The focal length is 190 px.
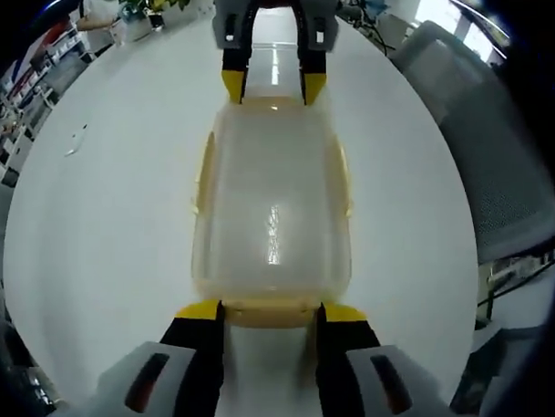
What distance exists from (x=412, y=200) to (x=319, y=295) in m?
0.126

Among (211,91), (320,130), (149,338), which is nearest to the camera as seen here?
(149,338)

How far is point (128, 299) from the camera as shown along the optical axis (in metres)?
0.113

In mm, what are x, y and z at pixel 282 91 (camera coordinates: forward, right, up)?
(192, 6, 133)

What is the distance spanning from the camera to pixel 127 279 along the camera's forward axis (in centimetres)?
11.9

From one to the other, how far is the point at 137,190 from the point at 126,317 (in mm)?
118

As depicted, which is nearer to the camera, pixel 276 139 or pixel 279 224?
pixel 279 224

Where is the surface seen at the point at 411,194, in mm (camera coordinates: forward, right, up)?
(154, 130, 14)

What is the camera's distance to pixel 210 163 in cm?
14.6

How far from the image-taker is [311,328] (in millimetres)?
114

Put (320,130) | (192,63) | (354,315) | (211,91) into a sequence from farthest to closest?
(192,63)
(211,91)
(320,130)
(354,315)

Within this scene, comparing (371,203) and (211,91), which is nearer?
(371,203)

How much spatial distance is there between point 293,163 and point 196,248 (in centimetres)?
9.7

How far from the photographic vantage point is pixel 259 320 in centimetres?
10.6

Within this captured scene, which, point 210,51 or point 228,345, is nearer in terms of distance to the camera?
point 228,345

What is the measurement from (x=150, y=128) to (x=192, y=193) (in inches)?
4.53

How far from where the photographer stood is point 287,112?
6.66 inches

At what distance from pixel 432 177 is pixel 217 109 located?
250 millimetres

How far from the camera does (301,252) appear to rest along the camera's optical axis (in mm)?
124

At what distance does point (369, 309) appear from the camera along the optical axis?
11.9 cm

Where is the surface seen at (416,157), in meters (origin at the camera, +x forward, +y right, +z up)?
(0.171, 0.156, 0.058)

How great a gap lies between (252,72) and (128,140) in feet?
0.589

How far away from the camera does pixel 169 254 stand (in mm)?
129
